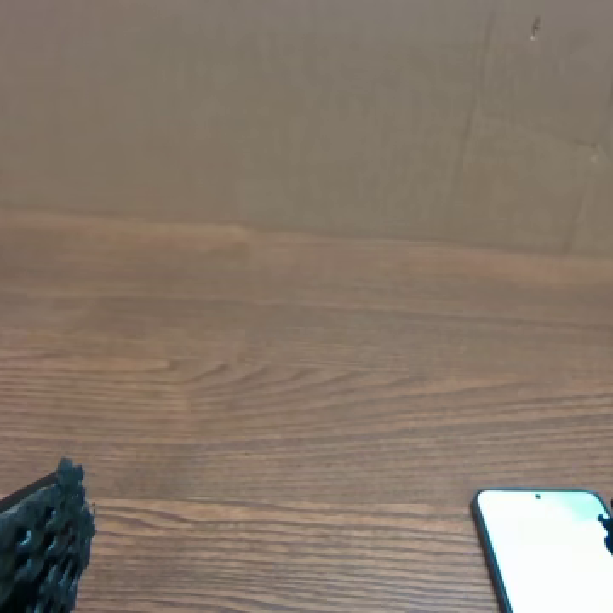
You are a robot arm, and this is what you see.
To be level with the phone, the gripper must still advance 5.7 inches.
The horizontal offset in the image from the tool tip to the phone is 4.0 inches right.
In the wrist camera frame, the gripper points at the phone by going down.
